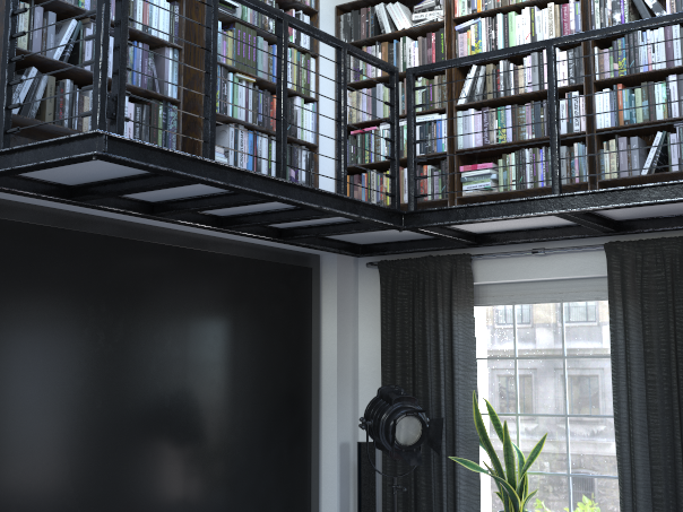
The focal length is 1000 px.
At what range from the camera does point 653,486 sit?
5.45 metres

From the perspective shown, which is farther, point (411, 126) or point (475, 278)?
point (475, 278)

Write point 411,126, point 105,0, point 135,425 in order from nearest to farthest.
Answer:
1. point 105,0
2. point 135,425
3. point 411,126

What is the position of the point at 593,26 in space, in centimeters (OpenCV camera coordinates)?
(146, -133, 575)

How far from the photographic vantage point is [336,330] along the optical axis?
21.6 feet

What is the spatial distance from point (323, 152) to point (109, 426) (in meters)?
2.41

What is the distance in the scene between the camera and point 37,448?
472 centimetres

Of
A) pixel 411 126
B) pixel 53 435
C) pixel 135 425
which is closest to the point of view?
pixel 53 435

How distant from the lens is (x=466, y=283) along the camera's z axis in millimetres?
6251

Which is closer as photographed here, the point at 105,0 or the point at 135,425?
the point at 105,0

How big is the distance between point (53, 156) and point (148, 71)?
46.0 inches

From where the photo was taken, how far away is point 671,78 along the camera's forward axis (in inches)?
215

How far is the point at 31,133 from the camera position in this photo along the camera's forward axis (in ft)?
14.8

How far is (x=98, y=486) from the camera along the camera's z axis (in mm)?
5009

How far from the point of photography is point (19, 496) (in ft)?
15.2

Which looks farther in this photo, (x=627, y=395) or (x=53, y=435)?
(x=627, y=395)

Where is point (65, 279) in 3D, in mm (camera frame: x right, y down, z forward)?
(-1352, 115, 4910)

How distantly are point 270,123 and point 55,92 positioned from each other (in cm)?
155

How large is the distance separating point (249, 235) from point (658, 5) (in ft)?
8.73

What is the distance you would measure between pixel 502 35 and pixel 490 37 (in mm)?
85

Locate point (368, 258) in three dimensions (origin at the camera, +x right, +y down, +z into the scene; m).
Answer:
(0.18, 0.01, 6.81)

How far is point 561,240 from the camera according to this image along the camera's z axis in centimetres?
601

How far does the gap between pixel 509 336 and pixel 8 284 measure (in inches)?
122
